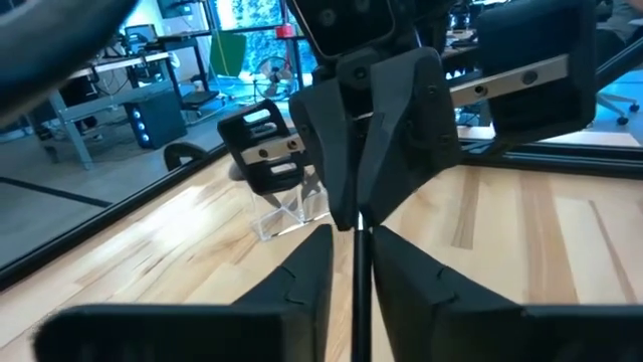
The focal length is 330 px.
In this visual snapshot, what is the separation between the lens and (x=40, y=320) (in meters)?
0.346

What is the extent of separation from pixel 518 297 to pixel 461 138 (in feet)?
1.208

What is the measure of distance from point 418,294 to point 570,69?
146 mm

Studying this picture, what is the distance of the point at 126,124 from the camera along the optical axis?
3.759 m

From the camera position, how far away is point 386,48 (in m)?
0.177

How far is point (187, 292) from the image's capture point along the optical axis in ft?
1.182

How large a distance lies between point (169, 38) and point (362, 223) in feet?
14.509

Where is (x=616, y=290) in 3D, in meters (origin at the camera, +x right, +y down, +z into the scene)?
(0.274, 0.099, 0.302)

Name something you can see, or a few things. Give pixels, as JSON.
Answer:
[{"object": "thin dark brush", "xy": [359, 292]}]

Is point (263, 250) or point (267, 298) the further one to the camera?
point (263, 250)

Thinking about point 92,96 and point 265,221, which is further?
point 92,96

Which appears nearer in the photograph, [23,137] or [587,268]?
[587,268]

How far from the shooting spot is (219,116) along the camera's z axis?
4.073 m

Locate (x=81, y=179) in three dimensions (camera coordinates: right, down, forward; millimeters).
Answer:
(-2136, -42, 2849)

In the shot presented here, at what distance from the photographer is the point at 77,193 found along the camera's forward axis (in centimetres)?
258.5

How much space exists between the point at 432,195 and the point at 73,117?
347.9cm

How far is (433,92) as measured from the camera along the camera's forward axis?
0.150m

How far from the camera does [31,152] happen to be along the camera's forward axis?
12.011 feet
